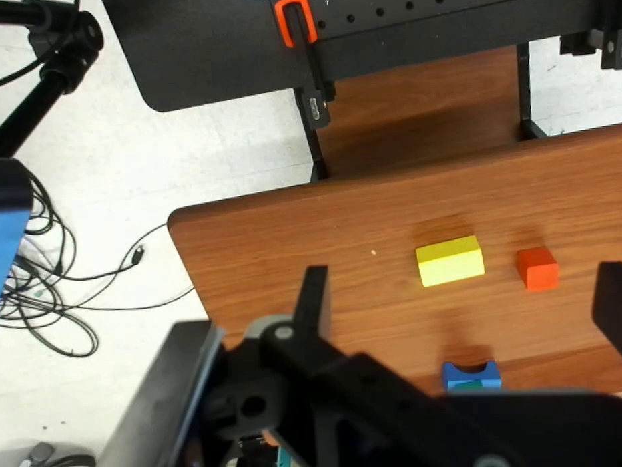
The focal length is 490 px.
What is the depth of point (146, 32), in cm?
44.3
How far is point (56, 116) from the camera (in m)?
1.180
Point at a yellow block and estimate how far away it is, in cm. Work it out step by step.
Location: (448, 258)
Edge pixels: (419, 268), (481, 253)
Size in the image = √((481 - 419)² + (268 - 253)²) = 64 px
Actual size ≈ 6.0 cm
Distance from the camera = focal length · actual size / size in the image = 490 · 6.0 / 64 = 45.9 cm
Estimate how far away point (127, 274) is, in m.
1.422
